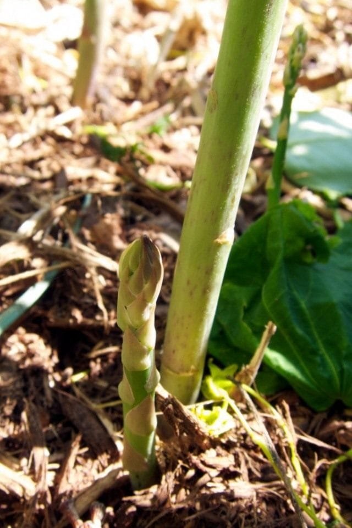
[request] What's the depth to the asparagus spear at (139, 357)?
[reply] 338 mm
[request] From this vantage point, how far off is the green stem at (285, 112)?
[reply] 436 mm
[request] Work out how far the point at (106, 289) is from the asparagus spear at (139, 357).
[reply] 128 mm
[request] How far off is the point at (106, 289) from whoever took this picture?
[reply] 463 mm
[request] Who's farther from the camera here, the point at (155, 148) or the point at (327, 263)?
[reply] The point at (155, 148)
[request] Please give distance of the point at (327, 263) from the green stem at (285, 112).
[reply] 75 mm
